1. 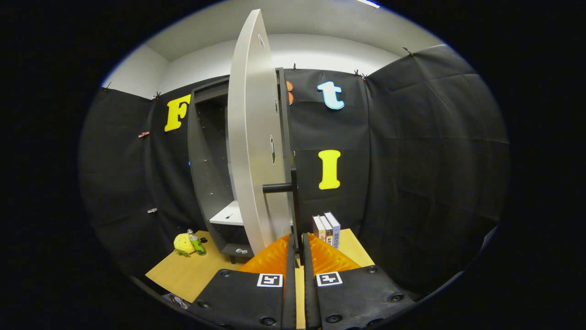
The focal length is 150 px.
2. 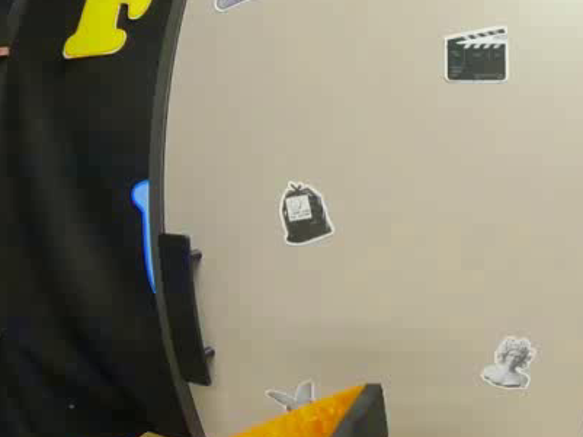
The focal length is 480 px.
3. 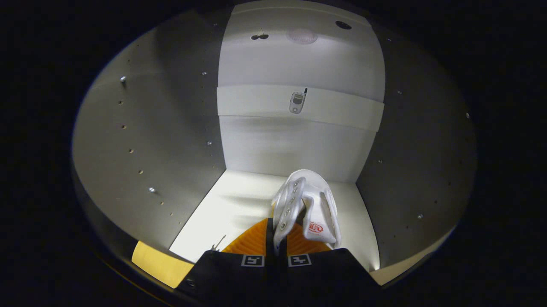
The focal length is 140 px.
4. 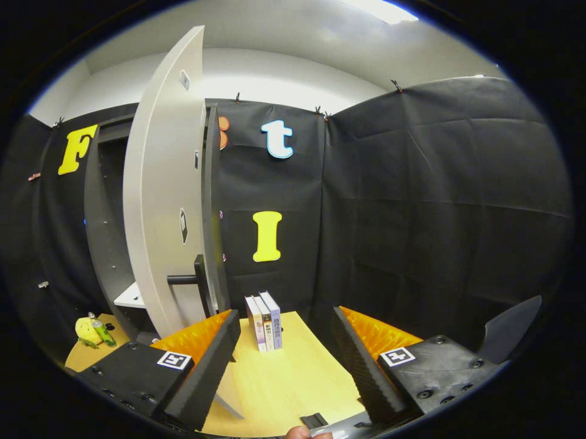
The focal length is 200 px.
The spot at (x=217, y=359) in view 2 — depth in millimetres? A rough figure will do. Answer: 434
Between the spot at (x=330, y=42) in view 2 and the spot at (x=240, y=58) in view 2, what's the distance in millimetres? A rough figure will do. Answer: 83
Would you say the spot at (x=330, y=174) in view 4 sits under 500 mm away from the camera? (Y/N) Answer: N
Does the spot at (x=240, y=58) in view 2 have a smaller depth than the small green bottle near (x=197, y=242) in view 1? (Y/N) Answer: Y
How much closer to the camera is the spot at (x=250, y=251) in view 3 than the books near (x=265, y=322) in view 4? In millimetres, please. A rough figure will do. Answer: 544
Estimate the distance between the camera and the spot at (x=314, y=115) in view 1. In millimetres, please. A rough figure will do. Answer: 936
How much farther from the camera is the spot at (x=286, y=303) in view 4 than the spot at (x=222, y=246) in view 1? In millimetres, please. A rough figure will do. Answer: 563
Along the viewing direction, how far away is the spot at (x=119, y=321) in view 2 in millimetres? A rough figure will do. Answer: 944
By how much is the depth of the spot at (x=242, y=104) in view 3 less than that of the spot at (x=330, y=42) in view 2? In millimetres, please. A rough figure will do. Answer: 115
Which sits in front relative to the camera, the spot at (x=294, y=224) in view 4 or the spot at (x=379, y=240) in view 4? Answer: spot at (x=379, y=240) in view 4
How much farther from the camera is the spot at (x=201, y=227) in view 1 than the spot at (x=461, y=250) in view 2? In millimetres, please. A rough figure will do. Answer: 566
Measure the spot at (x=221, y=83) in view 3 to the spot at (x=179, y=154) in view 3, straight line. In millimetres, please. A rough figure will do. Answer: 177
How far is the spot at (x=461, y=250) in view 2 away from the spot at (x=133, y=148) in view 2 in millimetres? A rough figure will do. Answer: 792
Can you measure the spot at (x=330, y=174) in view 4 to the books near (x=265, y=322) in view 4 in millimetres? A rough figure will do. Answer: 921
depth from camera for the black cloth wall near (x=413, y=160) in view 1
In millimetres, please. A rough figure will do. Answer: 682
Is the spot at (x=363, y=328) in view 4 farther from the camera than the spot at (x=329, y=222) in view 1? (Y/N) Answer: N
